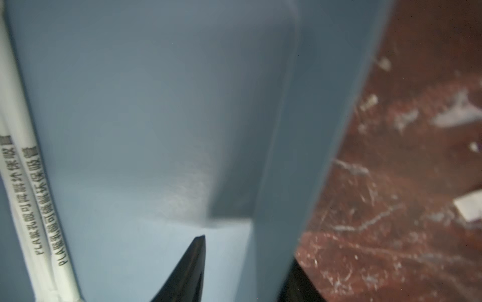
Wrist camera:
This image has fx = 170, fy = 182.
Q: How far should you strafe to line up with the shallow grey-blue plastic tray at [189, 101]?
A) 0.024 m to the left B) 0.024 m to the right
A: A) 0.024 m to the left
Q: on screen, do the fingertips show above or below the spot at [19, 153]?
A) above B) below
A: B) below
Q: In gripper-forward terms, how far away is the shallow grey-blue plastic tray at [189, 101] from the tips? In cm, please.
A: 2.3 cm
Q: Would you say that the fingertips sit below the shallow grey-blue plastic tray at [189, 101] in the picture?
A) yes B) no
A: A) yes
